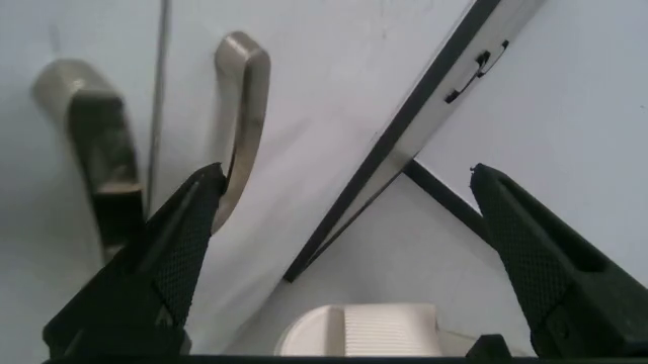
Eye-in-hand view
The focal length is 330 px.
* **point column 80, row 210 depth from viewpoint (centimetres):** 12
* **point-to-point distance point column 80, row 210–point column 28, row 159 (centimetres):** 3
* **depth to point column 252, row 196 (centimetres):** 25
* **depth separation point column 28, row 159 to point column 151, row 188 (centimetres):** 5
